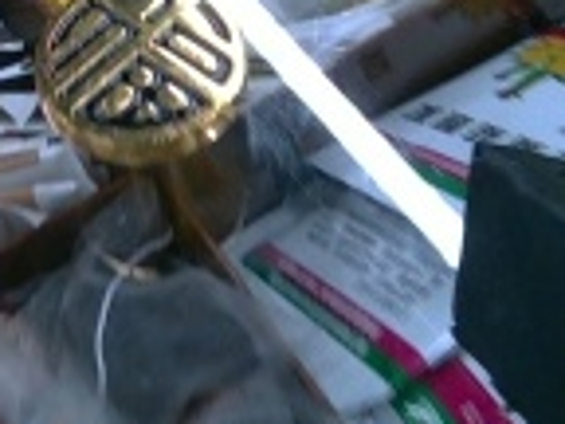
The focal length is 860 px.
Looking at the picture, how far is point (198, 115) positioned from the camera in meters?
0.12

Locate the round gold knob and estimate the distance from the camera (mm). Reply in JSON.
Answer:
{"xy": [143, 64], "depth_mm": 128}

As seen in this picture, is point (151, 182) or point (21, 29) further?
point (21, 29)

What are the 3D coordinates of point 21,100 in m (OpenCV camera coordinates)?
(-0.054, -0.023, 0.170)

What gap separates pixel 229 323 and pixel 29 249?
0.126 ft

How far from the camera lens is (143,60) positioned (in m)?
0.13

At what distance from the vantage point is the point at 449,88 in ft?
0.65

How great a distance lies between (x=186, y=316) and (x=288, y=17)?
7.5cm

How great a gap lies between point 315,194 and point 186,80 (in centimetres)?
6.5

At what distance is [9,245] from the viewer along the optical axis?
14.5 cm

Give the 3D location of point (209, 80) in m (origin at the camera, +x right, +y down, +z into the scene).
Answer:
(-0.011, -0.020, 0.127)

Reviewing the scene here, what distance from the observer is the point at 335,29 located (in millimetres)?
173

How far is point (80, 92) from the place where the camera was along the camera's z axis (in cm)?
12.5

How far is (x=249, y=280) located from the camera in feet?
0.59

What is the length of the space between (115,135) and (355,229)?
64 mm

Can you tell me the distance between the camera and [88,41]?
12.9cm

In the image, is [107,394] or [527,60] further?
[527,60]

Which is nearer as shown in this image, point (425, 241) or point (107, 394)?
point (107, 394)
